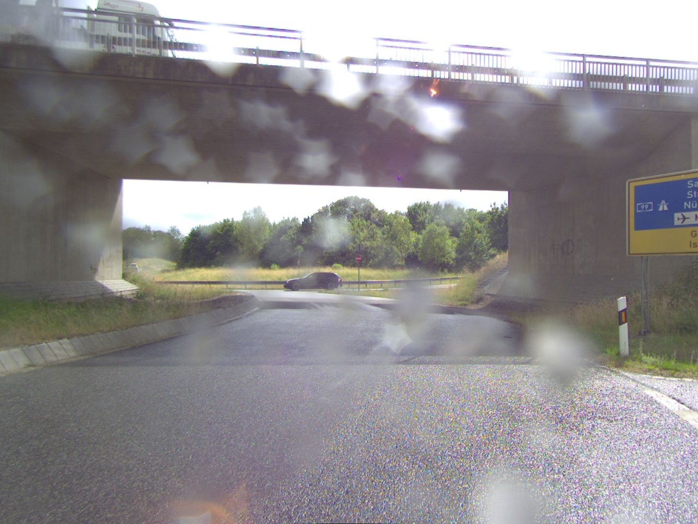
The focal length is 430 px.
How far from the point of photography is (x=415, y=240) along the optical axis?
6565cm

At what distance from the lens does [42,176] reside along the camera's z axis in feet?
48.0

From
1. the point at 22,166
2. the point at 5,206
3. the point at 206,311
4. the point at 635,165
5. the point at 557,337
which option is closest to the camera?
the point at 557,337

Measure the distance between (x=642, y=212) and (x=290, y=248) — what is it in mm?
65010

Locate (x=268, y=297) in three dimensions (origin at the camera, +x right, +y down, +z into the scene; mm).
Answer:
(-3476, 1478, 18513)

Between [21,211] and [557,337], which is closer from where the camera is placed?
[557,337]

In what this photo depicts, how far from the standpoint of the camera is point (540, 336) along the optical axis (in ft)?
32.9

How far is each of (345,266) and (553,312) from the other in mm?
40485

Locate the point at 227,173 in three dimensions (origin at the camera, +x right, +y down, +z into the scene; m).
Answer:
(-5.50, -3.84, 19.42)

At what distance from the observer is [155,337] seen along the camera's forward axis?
8082 millimetres

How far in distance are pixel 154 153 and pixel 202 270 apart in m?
44.5

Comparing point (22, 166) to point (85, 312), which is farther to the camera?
point (22, 166)

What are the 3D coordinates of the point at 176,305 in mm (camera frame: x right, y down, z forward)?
(-4407, 1048, 10939)

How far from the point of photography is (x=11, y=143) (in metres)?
12.9

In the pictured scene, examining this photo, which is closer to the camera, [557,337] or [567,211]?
[557,337]

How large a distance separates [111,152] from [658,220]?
16.9m

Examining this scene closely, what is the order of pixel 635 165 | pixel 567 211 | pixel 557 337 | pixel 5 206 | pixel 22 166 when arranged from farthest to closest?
pixel 567 211 → pixel 635 165 → pixel 22 166 → pixel 5 206 → pixel 557 337

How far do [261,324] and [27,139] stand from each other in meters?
10.4

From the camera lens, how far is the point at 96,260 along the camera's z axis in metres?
18.9

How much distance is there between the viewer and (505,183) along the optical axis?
21866mm

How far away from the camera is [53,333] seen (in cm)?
690

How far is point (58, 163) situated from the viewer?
15698mm

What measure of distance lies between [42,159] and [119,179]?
22.9 ft
